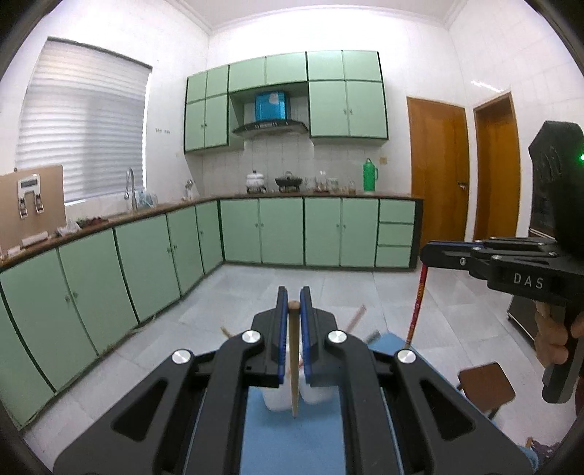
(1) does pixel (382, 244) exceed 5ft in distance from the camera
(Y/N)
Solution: Y
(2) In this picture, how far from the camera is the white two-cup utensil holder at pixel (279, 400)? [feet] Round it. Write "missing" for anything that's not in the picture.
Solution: 1ft
